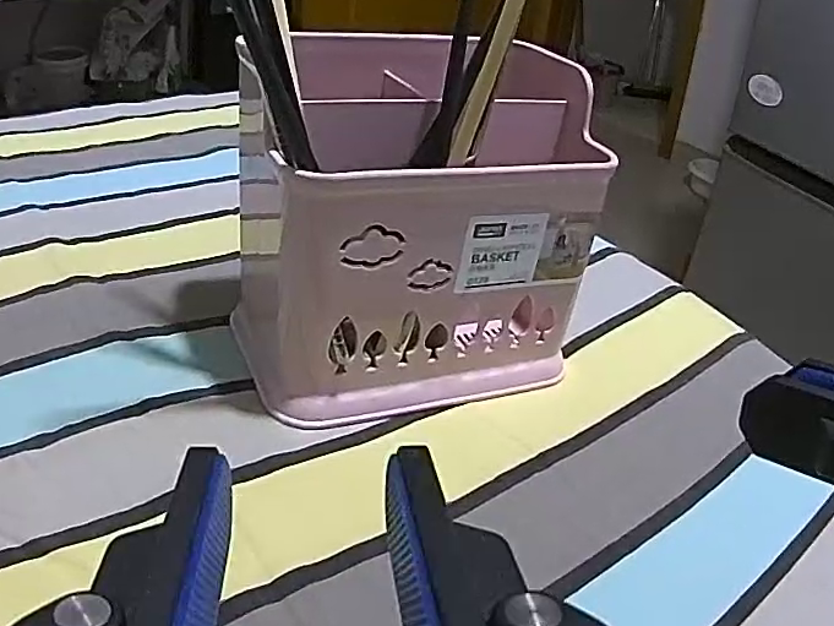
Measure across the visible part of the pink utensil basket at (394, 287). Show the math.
Real size ≈ 17.4 cm
Edge pixels: (418, 411), (431, 36)
Apparent size = √((431 − 418)² + (411 − 36)²) = 375 px
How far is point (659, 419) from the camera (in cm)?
31.8
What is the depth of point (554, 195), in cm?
28.9
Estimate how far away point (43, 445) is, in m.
0.278
